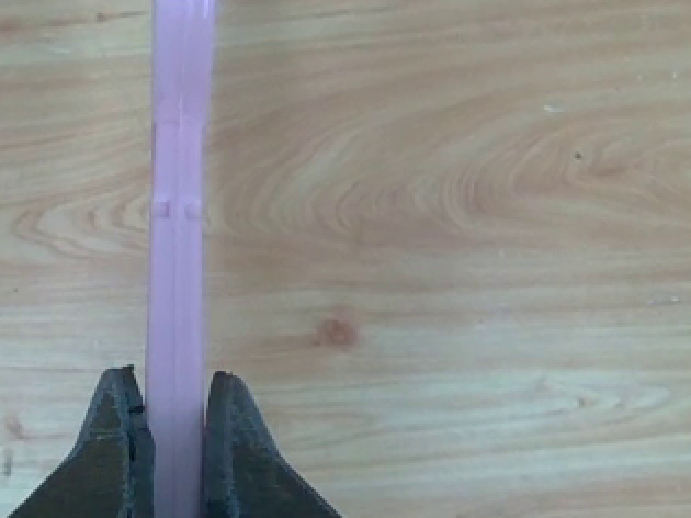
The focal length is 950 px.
Prompt: From where this photo was taken, how far away is the spot at x=137, y=20? Write numbers in words.
Response: Thirty-eight centimetres

Prompt: dist the spot at x=137, y=20 to the spot at x=523, y=475? Write numbers in words.
Response: Twenty-four centimetres

Prompt: What's the depth to the spot at x=523, y=475? Write numbers in words.
Response: Thirty-nine centimetres

Prompt: Tell me the distance between the camera and the spot at x=354, y=453. Write numbers in words.
Response: Thirty-eight centimetres

